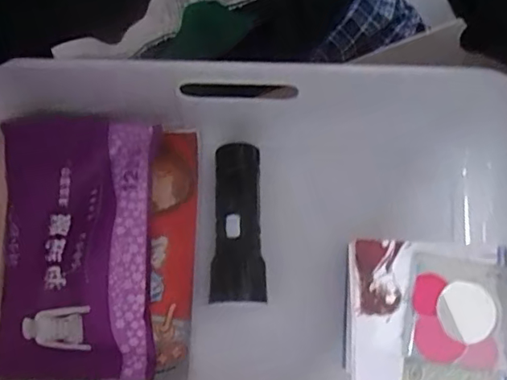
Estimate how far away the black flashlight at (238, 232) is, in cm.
32.3
